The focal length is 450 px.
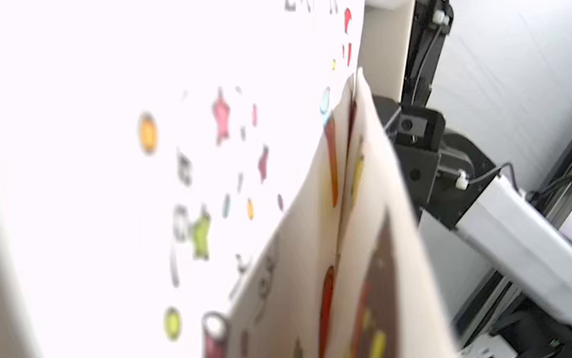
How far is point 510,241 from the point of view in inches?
14.58

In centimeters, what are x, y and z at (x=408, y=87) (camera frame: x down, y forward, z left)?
(-5.3, 30.5, -8.1)

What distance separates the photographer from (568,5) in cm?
64.7

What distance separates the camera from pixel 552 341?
1.382 ft

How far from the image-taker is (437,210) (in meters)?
0.334

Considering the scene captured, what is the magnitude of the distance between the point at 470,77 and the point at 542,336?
0.368 metres

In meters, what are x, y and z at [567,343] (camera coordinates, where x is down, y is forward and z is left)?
(0.149, 0.410, -0.273)

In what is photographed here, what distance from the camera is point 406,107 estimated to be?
0.243m

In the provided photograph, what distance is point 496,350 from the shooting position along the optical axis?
1.459 feet

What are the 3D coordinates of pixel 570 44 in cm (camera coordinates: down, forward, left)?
(-17.3, 65.7, -40.4)

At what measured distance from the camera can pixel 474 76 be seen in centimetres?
66.6

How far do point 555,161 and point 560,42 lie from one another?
0.159 m

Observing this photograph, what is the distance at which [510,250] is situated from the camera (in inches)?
14.73

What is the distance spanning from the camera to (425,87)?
310 millimetres

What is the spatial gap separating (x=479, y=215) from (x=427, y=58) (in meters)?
0.125
